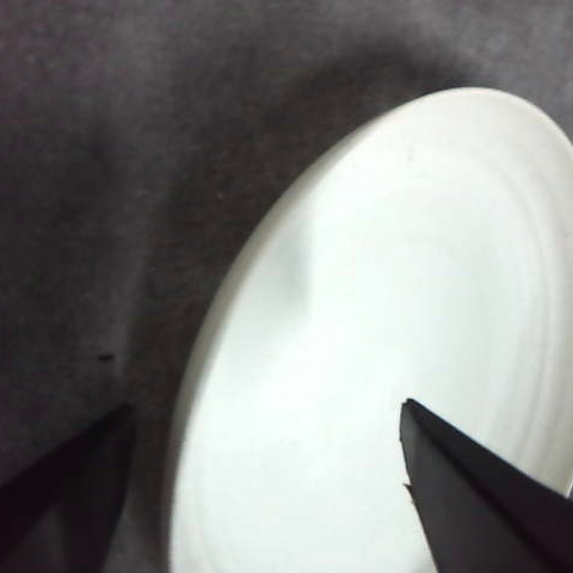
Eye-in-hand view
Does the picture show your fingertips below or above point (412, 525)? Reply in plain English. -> In the picture, the fingertips are above point (412, 525).
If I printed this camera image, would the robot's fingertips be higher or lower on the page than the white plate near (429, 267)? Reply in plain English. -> The robot's fingertips are lower in the camera image.
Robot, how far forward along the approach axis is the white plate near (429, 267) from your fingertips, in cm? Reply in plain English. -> 8.1 cm or so.
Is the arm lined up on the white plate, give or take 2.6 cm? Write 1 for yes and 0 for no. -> 0
